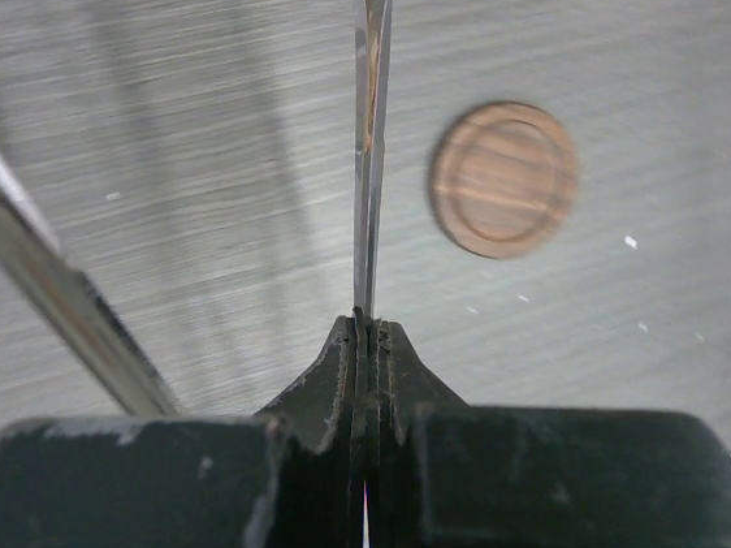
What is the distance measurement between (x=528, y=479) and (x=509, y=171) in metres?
0.278

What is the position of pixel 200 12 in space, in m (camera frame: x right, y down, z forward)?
(-0.080, -0.127, 0.246)

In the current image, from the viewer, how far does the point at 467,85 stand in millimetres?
278

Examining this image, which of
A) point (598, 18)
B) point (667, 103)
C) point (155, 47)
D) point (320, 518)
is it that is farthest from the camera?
point (667, 103)

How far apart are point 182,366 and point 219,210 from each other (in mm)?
91

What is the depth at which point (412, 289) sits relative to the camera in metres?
0.303

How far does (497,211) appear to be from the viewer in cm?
29.4

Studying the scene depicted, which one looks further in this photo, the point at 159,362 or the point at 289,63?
the point at 159,362

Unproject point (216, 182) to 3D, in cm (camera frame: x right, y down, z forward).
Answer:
(-7.8, -4.8, 26.8)

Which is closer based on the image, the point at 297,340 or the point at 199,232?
the point at 199,232

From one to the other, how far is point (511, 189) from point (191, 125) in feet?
0.583

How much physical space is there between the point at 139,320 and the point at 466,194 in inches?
7.57

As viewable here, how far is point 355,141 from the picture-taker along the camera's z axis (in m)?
0.278

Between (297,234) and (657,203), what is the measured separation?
229 millimetres

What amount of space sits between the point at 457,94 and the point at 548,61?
57 millimetres

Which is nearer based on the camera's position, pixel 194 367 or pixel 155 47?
pixel 155 47

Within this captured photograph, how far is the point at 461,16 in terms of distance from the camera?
26.8 cm

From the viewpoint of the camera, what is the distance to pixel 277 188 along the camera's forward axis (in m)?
0.274

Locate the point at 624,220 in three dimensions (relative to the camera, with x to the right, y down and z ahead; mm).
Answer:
(165, -34, 318)

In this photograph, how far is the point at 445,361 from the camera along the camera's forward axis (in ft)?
1.048

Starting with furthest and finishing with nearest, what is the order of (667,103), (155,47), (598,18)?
(667,103) → (598,18) → (155,47)

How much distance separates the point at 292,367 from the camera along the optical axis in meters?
0.301

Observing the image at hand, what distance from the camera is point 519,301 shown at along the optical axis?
0.318m
